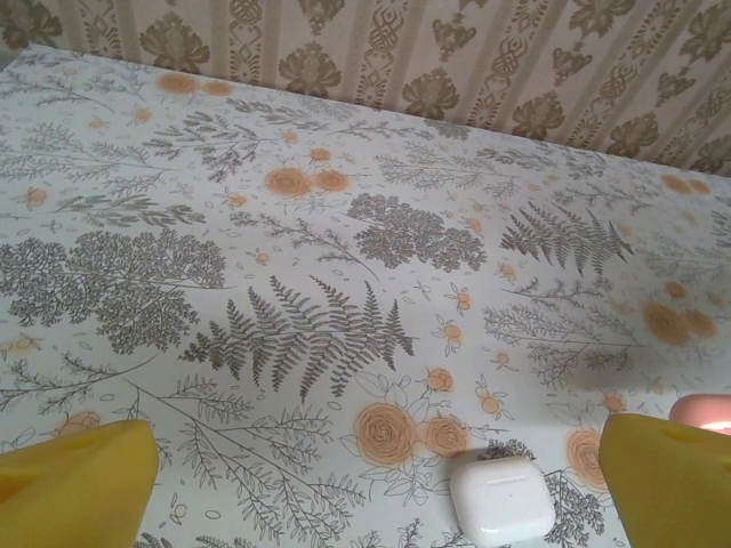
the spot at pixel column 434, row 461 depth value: 10.9 inches
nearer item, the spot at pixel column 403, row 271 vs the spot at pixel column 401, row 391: the spot at pixel column 401, row 391
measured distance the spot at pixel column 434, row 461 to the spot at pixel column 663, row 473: 8.4 inches
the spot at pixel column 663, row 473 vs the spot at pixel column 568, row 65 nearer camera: the spot at pixel column 663, row 473
